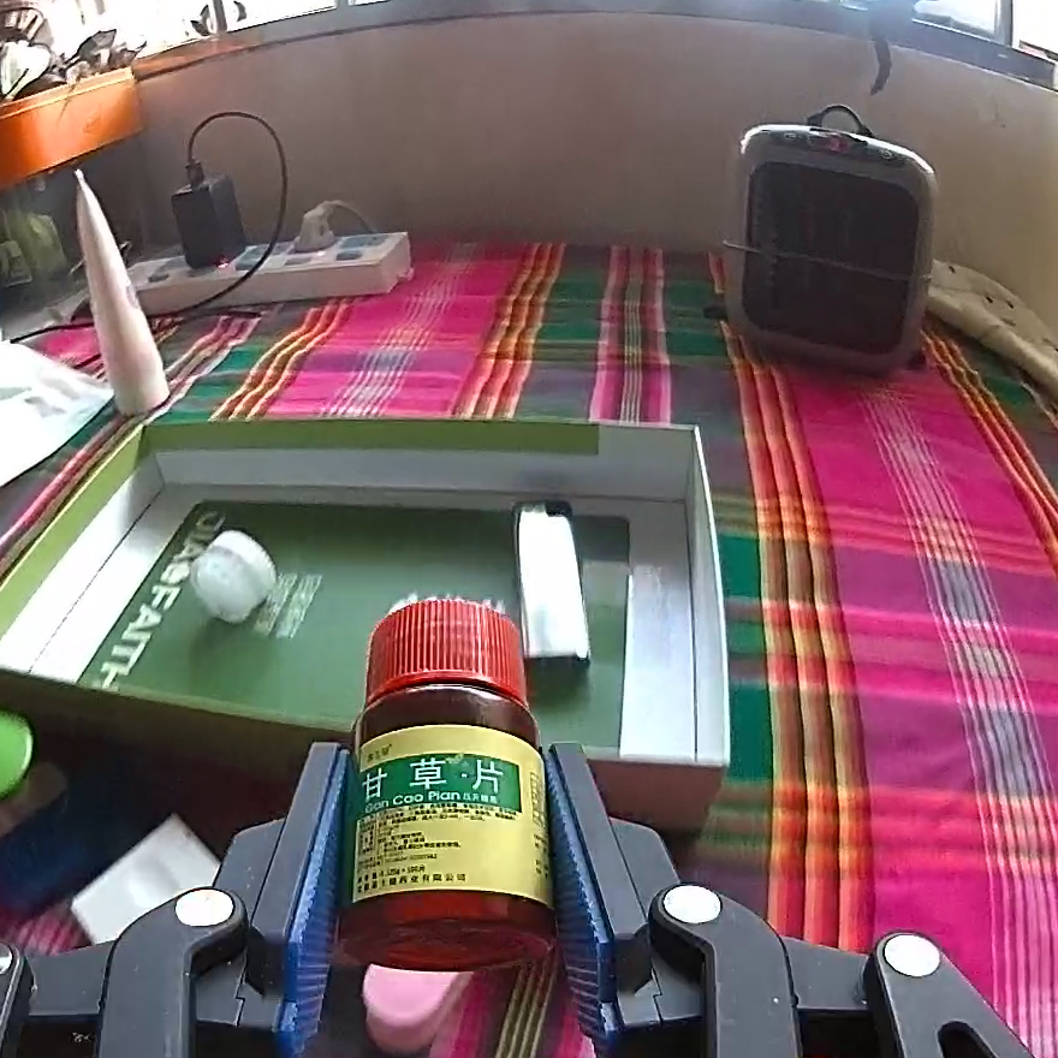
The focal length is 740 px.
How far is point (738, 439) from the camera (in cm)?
31.9
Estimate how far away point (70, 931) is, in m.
0.177
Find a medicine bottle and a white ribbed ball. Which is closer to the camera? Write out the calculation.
Medicine bottle: pixel (447, 808), depth: about 9.7 cm
White ribbed ball: pixel (233, 576), depth: about 24.8 cm
Comparison: 9.7 < 24.8
Closer to the camera: medicine bottle
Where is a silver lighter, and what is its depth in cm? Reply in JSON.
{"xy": [550, 598], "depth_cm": 23.9}
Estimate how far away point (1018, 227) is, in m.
0.393
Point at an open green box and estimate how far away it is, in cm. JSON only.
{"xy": [664, 604], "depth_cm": 24.6}
